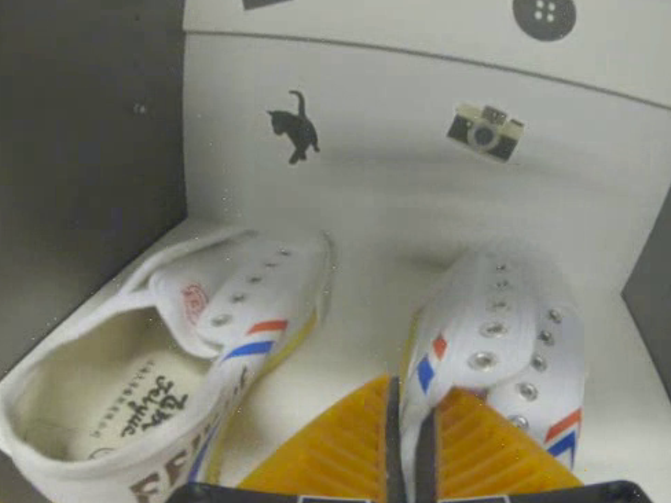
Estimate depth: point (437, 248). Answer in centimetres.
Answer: Around 30.0 centimetres.
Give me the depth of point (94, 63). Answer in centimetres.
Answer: The camera is 19.7 centimetres from point (94, 63).
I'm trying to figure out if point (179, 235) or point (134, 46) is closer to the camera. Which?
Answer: Pretty sure it's point (134, 46).
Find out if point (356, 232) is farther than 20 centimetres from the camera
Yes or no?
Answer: Yes.
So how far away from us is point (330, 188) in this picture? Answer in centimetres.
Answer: Its depth is about 29.8 centimetres.
